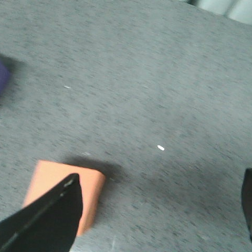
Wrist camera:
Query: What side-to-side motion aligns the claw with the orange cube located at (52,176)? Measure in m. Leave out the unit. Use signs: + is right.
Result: -0.108
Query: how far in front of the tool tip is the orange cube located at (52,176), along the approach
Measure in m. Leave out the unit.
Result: 0.116
